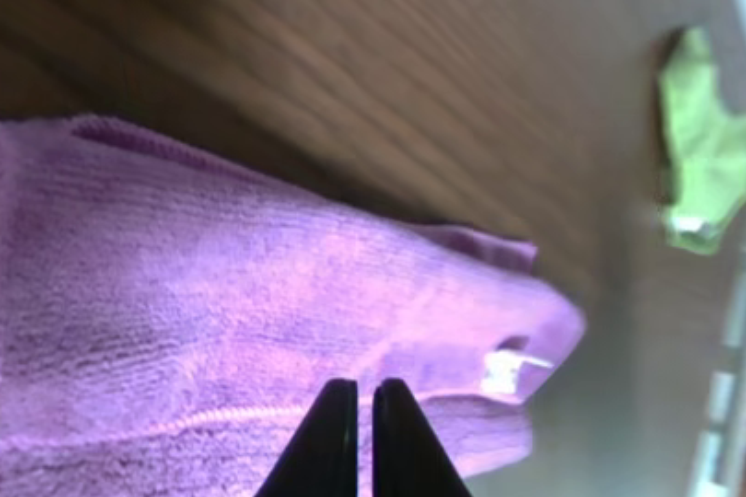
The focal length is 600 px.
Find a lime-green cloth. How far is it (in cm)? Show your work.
Pixel: (713, 138)
Edge pixels: (706, 35), (716, 250)
Size in the image = √((716 - 706)² + (250 - 35)²) = 215 px
True size ≈ 20.2 cm
Distance from the camera = focal length · true size / size in the image = 600 · 20.2 / 215 = 56.4 cm
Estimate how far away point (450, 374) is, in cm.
26.3
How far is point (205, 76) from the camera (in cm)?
17.2
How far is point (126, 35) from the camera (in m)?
0.15
